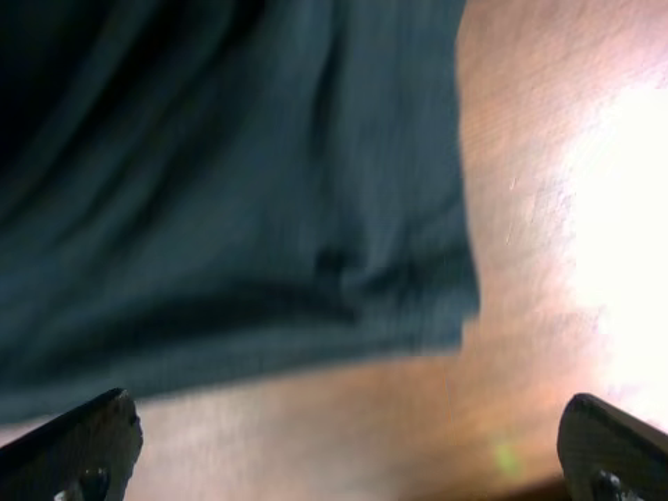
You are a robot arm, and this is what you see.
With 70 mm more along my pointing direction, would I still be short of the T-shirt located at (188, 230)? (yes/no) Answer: Yes.
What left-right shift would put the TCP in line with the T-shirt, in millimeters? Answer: Left by 72 mm.
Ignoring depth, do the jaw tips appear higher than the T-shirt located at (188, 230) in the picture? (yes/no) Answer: No.
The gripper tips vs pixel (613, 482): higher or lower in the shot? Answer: Higher.
